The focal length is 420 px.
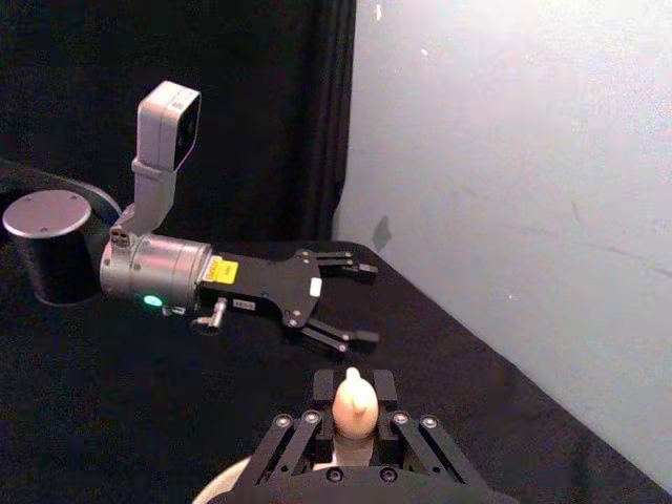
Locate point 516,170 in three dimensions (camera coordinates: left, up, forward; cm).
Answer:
(-22.2, 10.0, 50.2)

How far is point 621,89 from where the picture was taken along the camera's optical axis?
383mm

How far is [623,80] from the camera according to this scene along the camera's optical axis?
0.381 meters

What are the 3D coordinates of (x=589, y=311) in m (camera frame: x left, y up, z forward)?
(-0.262, -0.061, 0.420)

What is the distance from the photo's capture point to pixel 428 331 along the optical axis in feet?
1.855

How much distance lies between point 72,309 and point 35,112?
0.432 m

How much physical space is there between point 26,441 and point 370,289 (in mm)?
470

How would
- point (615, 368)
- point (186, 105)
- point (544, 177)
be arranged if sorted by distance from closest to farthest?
point (186, 105) → point (615, 368) → point (544, 177)

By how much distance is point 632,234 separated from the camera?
378 millimetres

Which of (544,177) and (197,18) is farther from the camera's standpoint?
(197,18)

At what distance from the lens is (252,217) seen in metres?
0.958

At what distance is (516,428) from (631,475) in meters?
0.096

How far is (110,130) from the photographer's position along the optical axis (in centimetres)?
77.9

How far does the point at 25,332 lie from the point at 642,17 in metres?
0.691

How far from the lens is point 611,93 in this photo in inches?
15.41

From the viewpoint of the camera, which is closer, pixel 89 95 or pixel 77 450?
pixel 77 450

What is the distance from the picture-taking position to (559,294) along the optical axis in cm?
45.2

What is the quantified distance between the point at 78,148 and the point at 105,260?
1.895 ft

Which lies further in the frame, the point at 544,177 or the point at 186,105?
the point at 544,177

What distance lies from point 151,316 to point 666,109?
57.6 cm

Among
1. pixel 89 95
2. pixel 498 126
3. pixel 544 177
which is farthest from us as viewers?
pixel 89 95

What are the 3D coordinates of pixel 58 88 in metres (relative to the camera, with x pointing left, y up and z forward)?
(0.487, 0.289, 0.724)

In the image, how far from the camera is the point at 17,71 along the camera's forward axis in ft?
2.277
